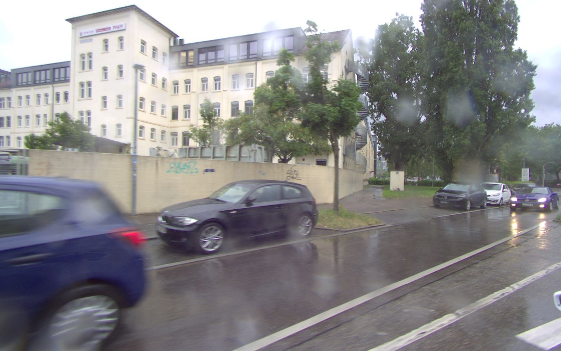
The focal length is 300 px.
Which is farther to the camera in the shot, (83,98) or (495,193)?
(83,98)

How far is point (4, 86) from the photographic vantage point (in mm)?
56387

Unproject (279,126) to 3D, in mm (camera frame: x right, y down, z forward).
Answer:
(-35, -2427, 15155)

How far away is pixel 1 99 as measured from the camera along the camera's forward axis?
57.8 metres

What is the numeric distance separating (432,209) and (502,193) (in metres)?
8.15

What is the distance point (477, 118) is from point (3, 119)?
3076 inches

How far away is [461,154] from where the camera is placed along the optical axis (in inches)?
1302

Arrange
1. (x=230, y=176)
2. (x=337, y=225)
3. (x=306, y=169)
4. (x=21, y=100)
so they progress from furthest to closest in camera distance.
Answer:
(x=21, y=100), (x=306, y=169), (x=230, y=176), (x=337, y=225)

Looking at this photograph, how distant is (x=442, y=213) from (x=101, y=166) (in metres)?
15.8

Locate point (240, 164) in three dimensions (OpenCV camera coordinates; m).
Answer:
(-1.64, -0.42, 12.26)

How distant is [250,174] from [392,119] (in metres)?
43.8

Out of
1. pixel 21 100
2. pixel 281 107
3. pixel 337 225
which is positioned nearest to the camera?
pixel 337 225

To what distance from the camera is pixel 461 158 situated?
33.2 metres

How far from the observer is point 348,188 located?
76.4ft

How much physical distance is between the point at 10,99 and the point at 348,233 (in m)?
72.2

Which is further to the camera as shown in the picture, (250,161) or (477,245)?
(250,161)

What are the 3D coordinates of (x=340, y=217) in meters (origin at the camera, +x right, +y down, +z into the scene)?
(1.99, 1.34, 9.82)

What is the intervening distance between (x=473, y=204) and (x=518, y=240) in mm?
12213

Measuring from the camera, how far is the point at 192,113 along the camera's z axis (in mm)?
42058

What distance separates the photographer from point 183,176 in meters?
10.7

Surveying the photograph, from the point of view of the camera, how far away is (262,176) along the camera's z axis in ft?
42.5

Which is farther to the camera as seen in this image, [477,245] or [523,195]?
[523,195]

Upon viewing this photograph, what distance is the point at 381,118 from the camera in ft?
146
